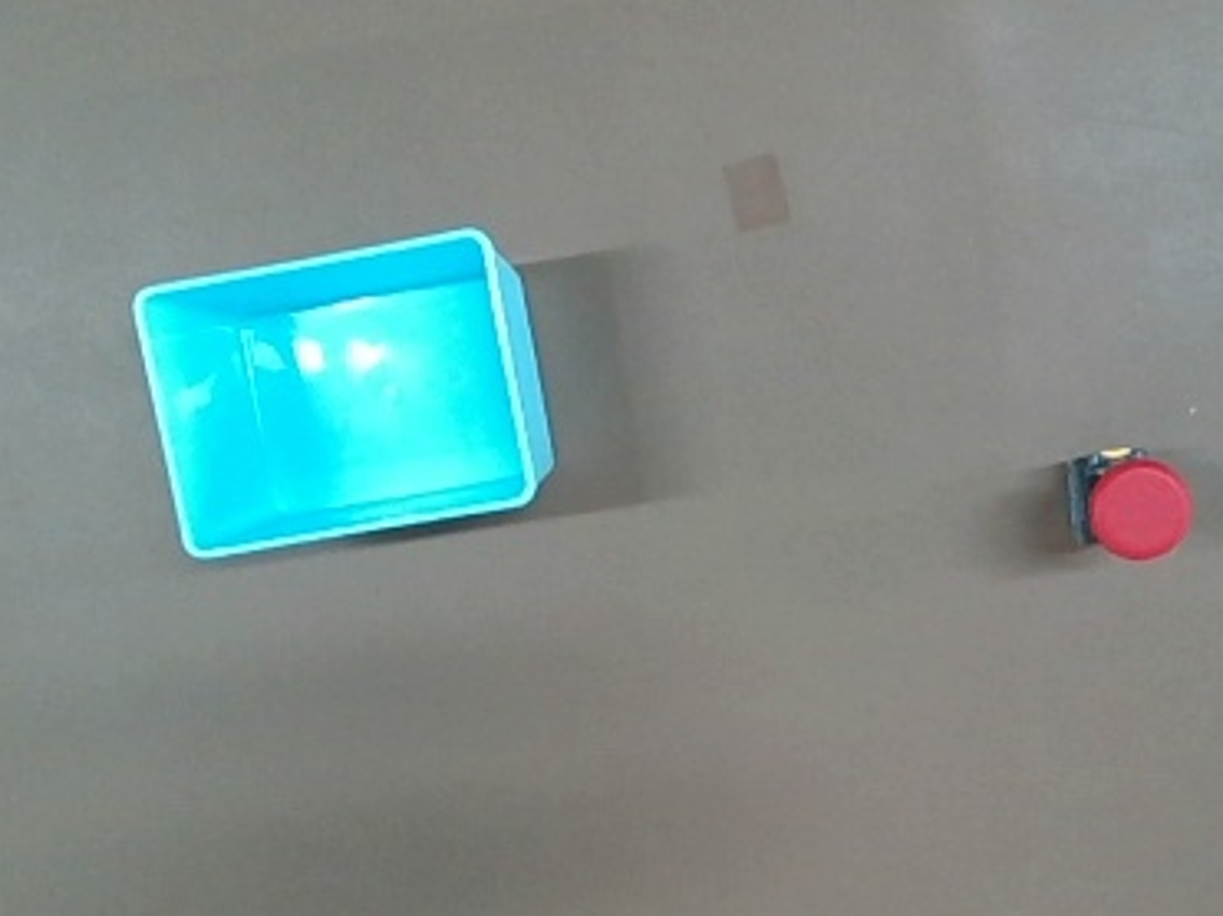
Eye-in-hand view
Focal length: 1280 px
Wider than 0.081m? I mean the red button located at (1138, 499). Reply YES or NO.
NO.
